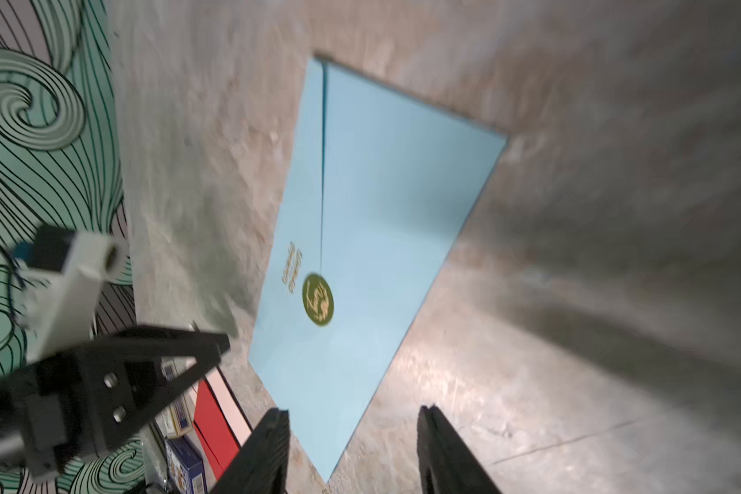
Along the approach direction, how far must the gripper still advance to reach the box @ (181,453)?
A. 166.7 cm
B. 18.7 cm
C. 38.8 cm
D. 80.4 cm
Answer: B
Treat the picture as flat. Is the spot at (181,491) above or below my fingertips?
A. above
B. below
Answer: B
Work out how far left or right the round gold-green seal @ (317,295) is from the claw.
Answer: Left: 2.0 cm.
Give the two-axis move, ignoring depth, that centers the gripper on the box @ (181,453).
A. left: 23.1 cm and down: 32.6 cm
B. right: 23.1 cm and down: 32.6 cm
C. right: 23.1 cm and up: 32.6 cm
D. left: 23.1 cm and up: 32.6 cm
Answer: A
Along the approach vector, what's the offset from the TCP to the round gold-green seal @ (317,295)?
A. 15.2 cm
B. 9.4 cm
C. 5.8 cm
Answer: B
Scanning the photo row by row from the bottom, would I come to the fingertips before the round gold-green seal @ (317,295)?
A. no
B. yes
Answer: B
